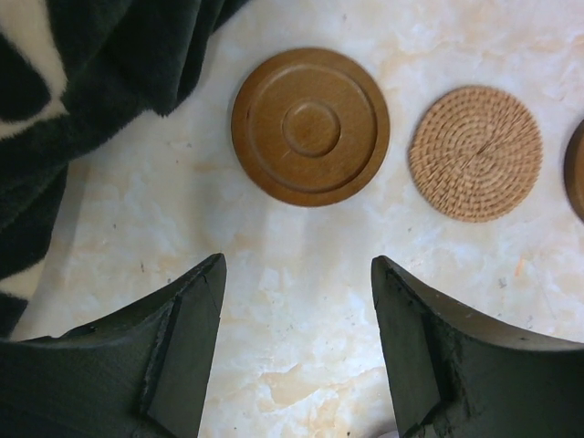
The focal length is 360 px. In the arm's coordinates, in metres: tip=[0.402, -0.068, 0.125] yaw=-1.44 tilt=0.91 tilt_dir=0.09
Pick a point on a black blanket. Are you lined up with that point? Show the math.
Black blanket: pixel (149, 66)
Spot straight below the gripper: (292, 252)
Gap right in the image ≈ -0.075 m
Gap up in the image ≈ 0.098 m
Image right, in the arm's axes = (cos(yaw), sin(yaw)) = (cos(-1.44), sin(-1.44)) = (0.130, -0.991)
Image up, in the arm's axes = (-sin(yaw), cos(yaw)) = (0.991, 0.130)
Move = gap right × image right + gap up × image up = -0.075 × (0.130, -0.991) + 0.098 × (0.991, 0.130) = (0.087, 0.087) m
New position = tip + move = (0.402, -0.068) + (0.087, 0.087) = (0.489, 0.019) m
Length of the move = √(0.087² + 0.087²) = 0.123 m
Lined up (within 0.02 m)? 0.123 ≥ 0.02, so no
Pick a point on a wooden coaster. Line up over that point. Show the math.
Wooden coaster: pixel (311, 118)
Spot straight below the gripper: (292, 252)
Gap right in the image ≈ 0.012 m
Gap up in the image ≈ 0.093 m
Image right, in the arm's axes = (cos(yaw), sin(yaw)) = (cos(-1.44), sin(-1.44)) = (0.130, -0.991)
Image up, in the arm's axes = (-sin(yaw), cos(yaw)) = (0.991, 0.130)
Move = gap right × image right + gap up × image up = 0.012 × (0.130, -0.991) + 0.093 × (0.991, 0.130) = (0.094, 0.000) m
New position = tip + move = (0.402, -0.068) + (0.094, 0.000) = (0.496, -0.068) m
Length of the move = √(0.094² + 0.000²) = 0.094 m
Lined up to begin with (within 0.02 m)? 0.094 ≥ 0.02, so no
